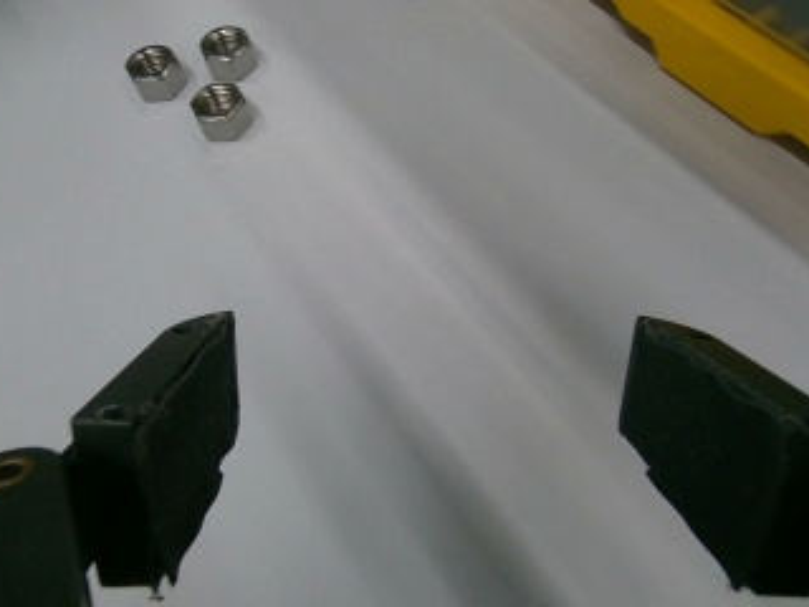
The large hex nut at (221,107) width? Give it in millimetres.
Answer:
21 millimetres
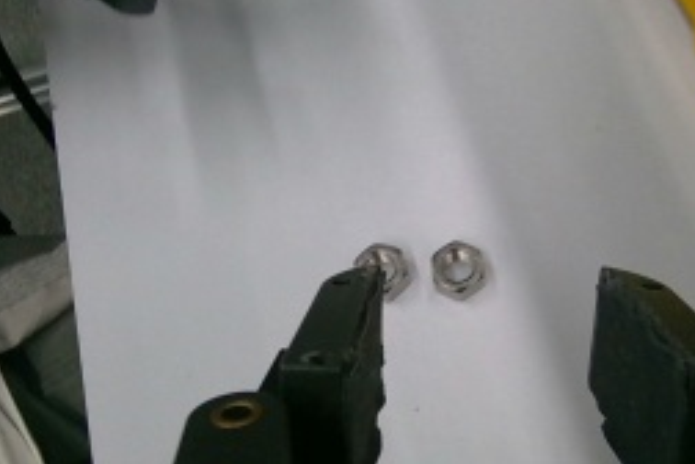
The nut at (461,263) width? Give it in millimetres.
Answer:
22 millimetres
